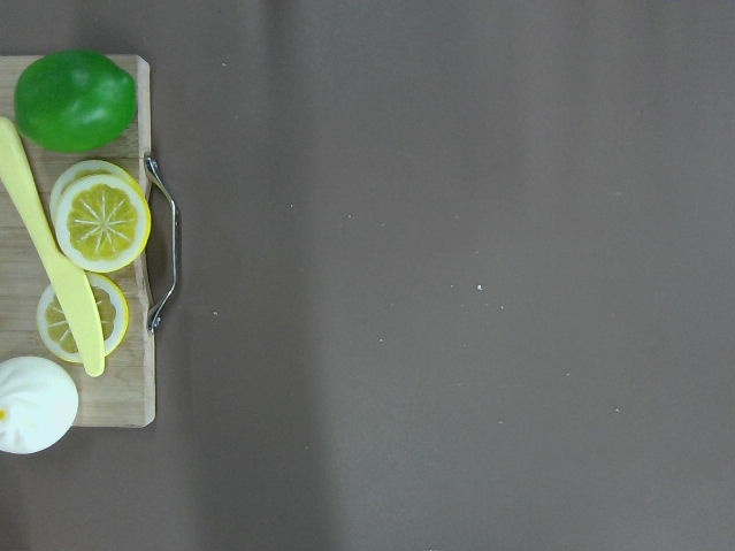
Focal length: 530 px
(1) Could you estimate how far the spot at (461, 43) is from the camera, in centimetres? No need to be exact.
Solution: That's 34 cm.
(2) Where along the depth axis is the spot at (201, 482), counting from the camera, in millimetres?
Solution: It's 364 mm away.
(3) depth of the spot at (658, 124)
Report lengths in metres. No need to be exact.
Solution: Looks like 0.34 m.
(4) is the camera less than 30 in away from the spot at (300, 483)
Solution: yes
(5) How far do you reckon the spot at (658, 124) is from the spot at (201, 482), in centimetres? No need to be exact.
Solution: It comes to 39 cm.
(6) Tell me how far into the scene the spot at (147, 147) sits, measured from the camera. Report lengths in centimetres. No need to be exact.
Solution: Close to 35 cm.
